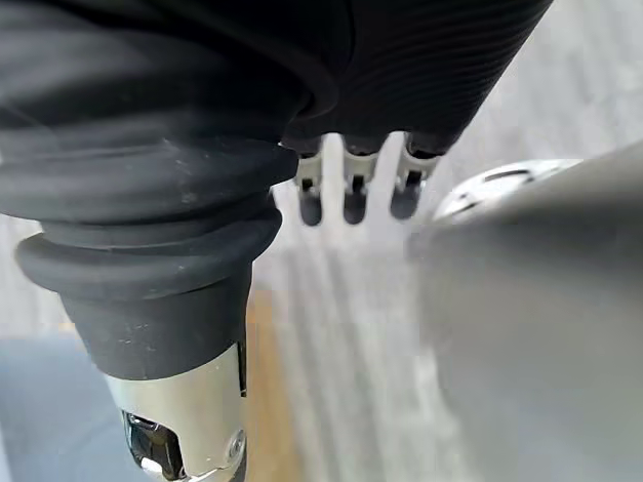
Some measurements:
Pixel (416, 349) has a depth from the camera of 0.530 metres.
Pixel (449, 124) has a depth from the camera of 0.100 metres.
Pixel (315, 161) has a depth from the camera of 0.148 metres.
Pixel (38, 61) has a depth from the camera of 0.037 metres.
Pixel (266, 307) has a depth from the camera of 0.635 metres.
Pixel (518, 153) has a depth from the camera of 0.475 metres.
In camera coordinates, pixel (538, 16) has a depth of 0.071 metres.
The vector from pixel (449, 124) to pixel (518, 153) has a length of 0.461 metres.
